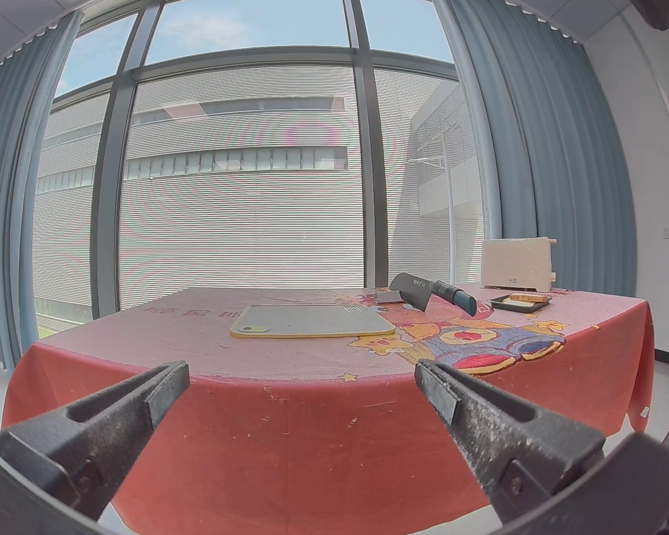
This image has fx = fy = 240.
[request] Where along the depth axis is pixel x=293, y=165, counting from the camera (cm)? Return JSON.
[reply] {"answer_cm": 115.7}
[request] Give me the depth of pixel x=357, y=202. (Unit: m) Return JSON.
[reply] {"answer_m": 1.211}
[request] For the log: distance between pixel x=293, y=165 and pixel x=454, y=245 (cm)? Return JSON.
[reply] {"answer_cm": 93.2}
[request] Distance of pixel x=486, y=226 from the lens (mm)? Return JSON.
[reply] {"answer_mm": 1162}
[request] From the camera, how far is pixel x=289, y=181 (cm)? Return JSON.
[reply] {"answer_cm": 116.1}
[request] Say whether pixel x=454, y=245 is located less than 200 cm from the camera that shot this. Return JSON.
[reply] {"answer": true}
